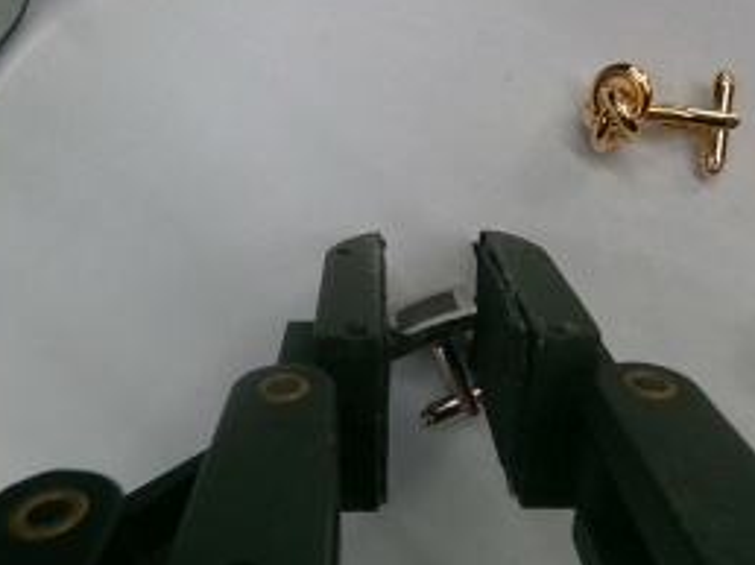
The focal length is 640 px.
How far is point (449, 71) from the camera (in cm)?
11.4
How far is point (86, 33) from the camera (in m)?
0.12
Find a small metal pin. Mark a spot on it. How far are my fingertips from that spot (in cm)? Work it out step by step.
Where the fingertips would meet: pixel (444, 306), depth ≈ 11.2 cm
Small metal pin: pixel (621, 106), depth ≈ 10.3 cm
Forward = object depth - fingertip depth = 10.3 - 11.2 = -0.9 cm
Right of the fingertips ≈ 2.8 cm
Down from the fingertips ≈ -3.3 cm
Distance = √(forward² + right² + down²) = √((-0.9)² + 2.8² + (-3.3)²) = 4.4 cm
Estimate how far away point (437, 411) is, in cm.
10.7
